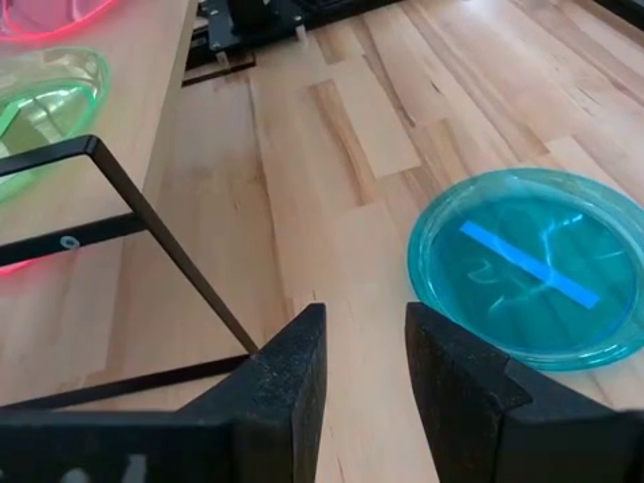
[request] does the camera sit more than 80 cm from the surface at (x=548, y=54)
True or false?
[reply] False.
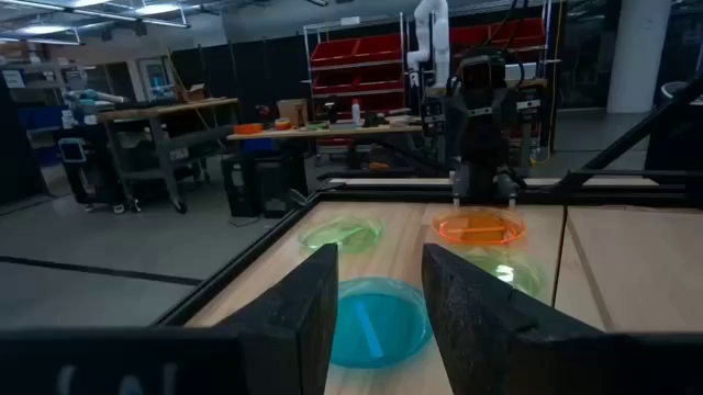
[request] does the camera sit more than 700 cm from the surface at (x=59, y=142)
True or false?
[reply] False.
